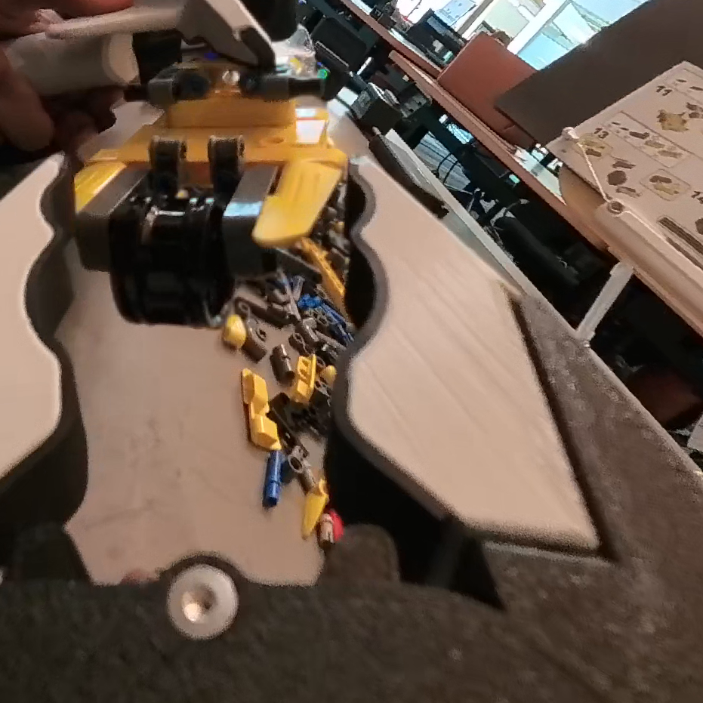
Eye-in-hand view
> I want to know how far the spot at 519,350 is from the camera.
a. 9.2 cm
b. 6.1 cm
a
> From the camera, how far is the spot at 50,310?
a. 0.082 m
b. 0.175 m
a
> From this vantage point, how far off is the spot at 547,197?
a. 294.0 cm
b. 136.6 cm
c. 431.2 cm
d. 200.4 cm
d
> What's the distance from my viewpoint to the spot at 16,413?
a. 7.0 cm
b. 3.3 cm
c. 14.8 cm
a
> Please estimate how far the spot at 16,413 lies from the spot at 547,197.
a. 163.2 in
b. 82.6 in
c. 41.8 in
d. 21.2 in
b
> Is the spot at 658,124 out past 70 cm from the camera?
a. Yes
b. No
b
